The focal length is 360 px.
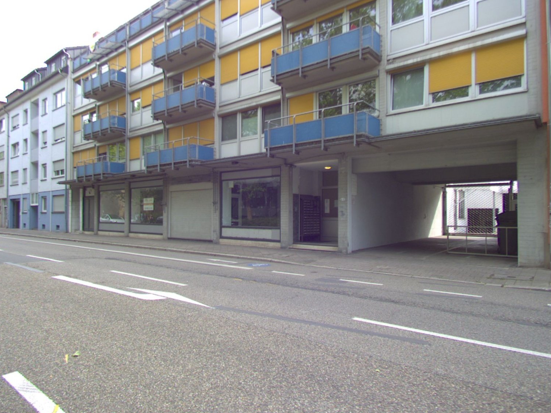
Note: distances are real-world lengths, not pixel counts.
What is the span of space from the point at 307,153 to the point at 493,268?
21.7 feet

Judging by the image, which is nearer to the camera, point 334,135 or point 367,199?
point 334,135

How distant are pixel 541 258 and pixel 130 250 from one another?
14.8 metres

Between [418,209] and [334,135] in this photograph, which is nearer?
[334,135]

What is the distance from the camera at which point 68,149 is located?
89.0 feet

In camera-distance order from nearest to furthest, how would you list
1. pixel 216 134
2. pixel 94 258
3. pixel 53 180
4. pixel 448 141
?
pixel 448 141 < pixel 94 258 < pixel 216 134 < pixel 53 180

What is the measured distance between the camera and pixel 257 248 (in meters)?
15.1

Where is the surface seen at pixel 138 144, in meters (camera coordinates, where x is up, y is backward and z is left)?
(3.65, -21.46, 8.28)

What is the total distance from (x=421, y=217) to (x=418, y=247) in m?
5.42

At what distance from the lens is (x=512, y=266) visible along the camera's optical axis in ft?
33.5

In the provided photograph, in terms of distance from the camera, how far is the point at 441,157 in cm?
1186

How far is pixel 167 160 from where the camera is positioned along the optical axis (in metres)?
17.2

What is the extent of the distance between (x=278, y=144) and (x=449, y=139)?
5.44 meters

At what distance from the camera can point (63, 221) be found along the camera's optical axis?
1083 inches

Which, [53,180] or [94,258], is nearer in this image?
[94,258]

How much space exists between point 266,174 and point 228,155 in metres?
2.47

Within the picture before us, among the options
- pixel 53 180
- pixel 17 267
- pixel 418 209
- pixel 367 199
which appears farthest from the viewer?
pixel 53 180

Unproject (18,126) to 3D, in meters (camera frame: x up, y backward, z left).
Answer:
(7.93, -35.31, 26.21)

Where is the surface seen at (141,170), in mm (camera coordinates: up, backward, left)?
(1893, -19388, 7302)

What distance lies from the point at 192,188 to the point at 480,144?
12.5 metres

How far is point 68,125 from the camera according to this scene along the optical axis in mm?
27183

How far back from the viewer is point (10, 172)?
36.0 metres

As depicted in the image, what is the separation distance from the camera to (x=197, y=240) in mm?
18007
